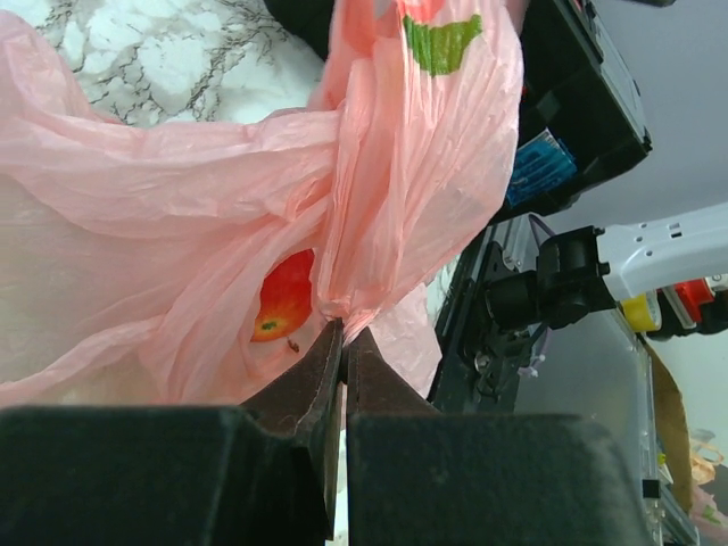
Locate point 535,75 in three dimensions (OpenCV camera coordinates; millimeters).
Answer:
(162, -196, 427)

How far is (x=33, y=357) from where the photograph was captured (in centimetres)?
23.3

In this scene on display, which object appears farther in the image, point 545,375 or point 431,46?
point 545,375

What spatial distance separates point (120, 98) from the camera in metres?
0.298

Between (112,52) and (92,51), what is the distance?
0.042ft

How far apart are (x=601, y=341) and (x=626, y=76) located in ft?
1.519

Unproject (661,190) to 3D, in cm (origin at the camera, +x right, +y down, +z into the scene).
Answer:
(42.9, -12.8, 64.2)

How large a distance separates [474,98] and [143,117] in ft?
0.847

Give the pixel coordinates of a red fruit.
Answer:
(284, 297)

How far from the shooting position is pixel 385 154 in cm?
13.7

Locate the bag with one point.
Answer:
(170,205)

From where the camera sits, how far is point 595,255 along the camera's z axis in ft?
1.452

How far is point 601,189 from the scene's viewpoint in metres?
0.690

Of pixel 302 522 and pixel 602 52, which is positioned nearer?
pixel 302 522

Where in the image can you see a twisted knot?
(341,137)

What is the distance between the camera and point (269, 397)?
0.084 m

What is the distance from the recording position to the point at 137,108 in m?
0.305

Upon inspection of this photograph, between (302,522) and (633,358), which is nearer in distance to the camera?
(302,522)

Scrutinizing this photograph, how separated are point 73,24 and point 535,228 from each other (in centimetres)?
64.2

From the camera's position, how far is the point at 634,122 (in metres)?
0.463
